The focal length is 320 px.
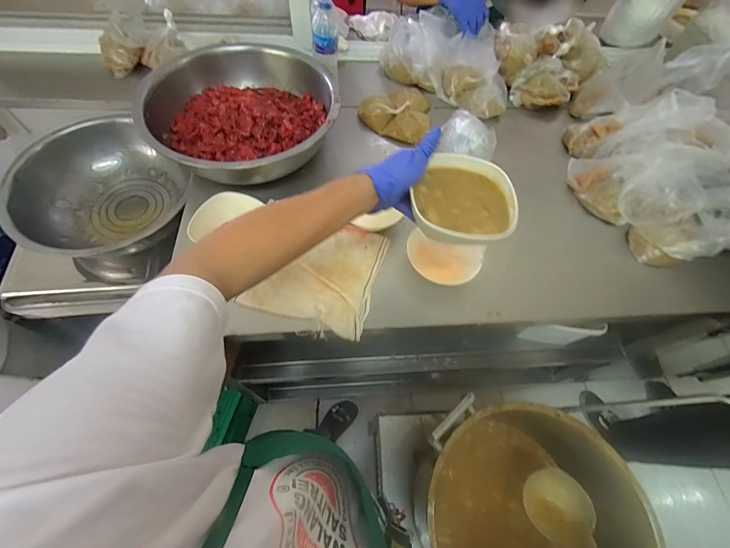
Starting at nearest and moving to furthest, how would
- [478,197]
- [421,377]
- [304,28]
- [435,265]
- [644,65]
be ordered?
1. [478,197]
2. [435,265]
3. [644,65]
4. [304,28]
5. [421,377]

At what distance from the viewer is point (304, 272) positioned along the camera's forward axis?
62.9 cm

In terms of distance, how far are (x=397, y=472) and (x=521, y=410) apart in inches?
17.19

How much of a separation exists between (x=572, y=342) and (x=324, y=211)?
0.94 m

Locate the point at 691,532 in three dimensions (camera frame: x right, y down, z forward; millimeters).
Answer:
(1274, 1009, 1267)

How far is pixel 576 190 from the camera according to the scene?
756mm

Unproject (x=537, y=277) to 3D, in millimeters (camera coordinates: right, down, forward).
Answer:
(442, 9, 830)

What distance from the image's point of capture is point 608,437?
1343mm

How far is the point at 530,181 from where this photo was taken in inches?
32.89

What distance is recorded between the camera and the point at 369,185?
14.80 inches

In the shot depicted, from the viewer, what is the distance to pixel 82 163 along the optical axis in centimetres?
85.0

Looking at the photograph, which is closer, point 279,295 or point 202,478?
point 202,478

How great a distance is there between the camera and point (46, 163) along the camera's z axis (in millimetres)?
801

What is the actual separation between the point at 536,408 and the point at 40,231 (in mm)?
1181

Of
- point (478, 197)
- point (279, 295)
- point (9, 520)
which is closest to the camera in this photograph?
point (9, 520)

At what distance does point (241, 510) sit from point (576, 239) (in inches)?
33.23

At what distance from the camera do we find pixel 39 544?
0.12 meters

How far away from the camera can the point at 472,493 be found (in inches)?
30.30

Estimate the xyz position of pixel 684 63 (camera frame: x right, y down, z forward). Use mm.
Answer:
(741, -487, 752)

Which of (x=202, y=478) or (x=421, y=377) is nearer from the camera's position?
(x=202, y=478)

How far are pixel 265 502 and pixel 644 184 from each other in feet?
2.64

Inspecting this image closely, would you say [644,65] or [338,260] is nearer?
[338,260]

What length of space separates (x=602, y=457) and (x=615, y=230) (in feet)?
1.55
